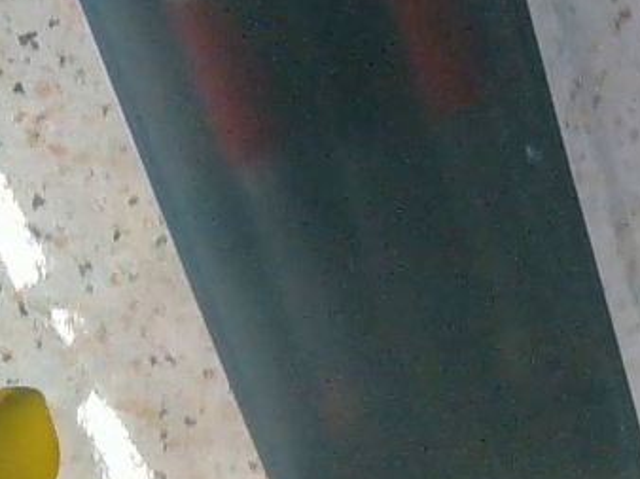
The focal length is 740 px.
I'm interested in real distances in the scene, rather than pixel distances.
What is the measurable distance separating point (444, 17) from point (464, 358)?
0.194 feet

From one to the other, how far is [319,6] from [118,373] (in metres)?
0.087

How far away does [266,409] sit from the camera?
0.135 metres

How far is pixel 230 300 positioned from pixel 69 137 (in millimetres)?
47

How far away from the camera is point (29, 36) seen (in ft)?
0.459

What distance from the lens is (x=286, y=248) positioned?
0.414 feet

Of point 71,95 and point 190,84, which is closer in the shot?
point 190,84

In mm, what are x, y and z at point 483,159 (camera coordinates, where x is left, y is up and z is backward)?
(-28, 13, -121)

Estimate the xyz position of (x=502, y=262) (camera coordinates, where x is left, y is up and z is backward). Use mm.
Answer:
(-32, -4, -126)

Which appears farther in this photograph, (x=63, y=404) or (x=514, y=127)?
(x=63, y=404)

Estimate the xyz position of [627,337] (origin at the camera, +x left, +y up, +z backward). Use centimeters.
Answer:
(-6.7, -2.2, -15.6)

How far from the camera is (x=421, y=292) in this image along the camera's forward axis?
0.128 meters

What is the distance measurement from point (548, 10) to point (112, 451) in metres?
0.127

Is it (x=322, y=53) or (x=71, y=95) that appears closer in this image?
(x=322, y=53)

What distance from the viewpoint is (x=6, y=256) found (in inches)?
5.99

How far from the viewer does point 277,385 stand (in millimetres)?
133

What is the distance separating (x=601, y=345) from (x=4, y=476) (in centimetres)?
9.6

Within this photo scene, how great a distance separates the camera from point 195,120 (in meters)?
0.122

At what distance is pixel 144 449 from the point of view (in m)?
0.164

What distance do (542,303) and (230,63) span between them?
0.067 m

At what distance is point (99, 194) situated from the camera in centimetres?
14.8
